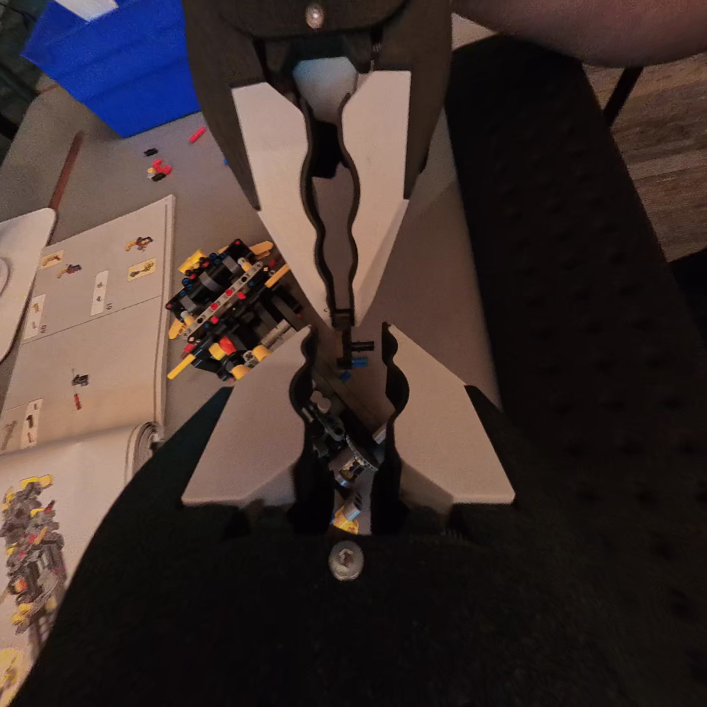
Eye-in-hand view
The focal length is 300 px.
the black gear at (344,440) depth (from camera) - 18.5 centimetres.
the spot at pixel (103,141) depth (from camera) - 41.9 centimetres.
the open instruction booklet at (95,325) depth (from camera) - 30.2 centimetres.
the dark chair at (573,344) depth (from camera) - 16.8 centimetres.
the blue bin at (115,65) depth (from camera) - 32.5 centimetres.
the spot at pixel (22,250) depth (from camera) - 38.0 centimetres.
